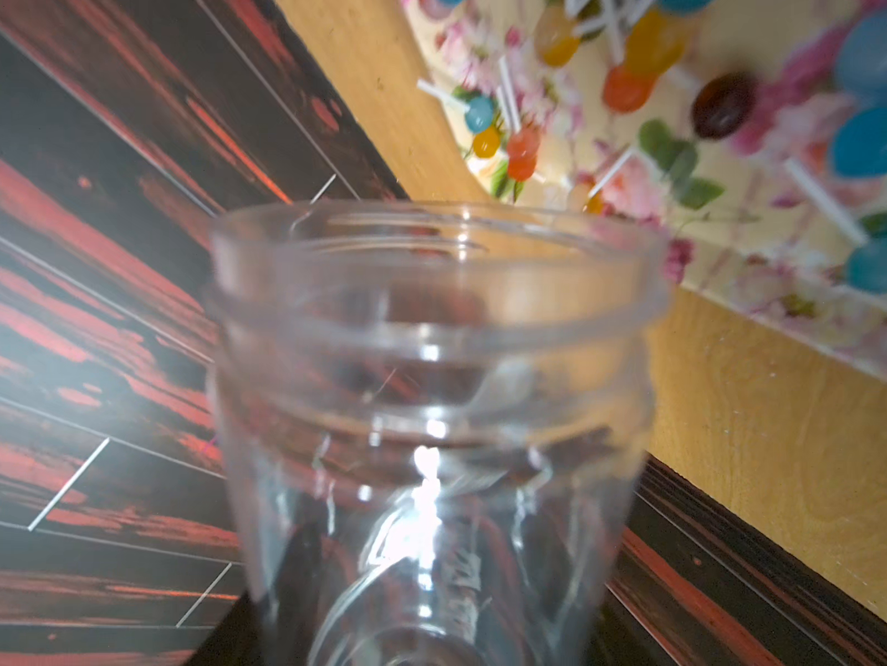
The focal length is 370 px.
How far does the camera sit from the flowered tray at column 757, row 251? Answer: The flowered tray sits about 12.3 centimetres away.
up or down in the picture so the gripper points at the flowered tray Answer: Shift up, then it points at the flowered tray.
Relative to where the hand is now, is the flowered tray left or right? Answer: Right, that's it.
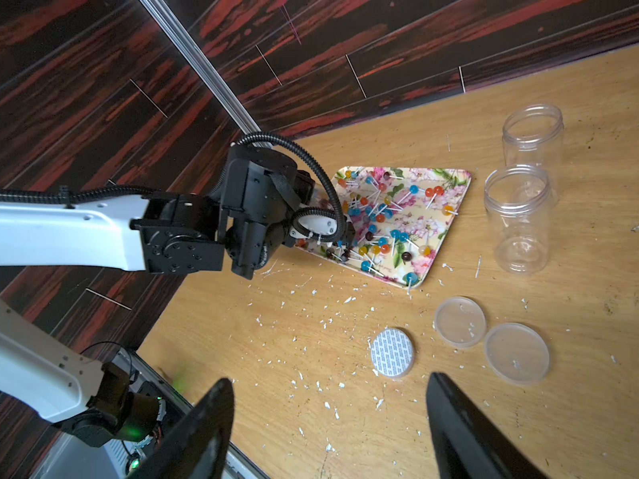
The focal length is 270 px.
How far does the camera sit from the lid at column 516, row 348? Answer: The lid at column 516, row 348 sits about 27.4 centimetres away.
Relative to where the hand is now, is the lid at column 516, row 348 left or right? Answer: Right, that's it.
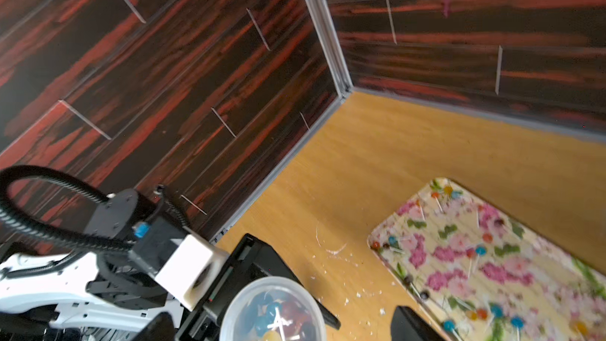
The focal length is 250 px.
How far does the camera sit from the translucent lid? Answer: The translucent lid sits about 13.6 centimetres away.
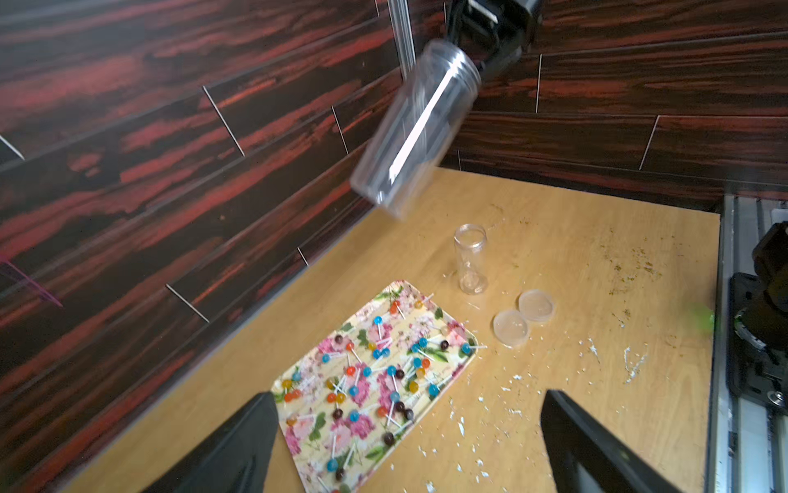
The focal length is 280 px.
How far does the camera sit from the flowered tray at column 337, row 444? Answer: The flowered tray sits about 38.1 centimetres away.
